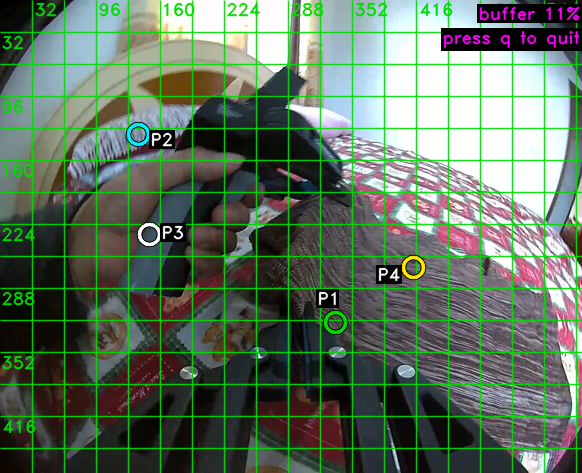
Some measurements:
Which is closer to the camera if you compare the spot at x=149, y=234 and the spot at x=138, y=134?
the spot at x=149, y=234
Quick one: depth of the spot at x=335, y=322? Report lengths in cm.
17.4 centimeters
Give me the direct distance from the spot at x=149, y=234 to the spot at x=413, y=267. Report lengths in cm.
26.3 centimeters
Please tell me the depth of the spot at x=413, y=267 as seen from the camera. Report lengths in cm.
24.0 centimeters
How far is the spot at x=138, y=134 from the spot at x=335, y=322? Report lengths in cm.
66.4 centimeters
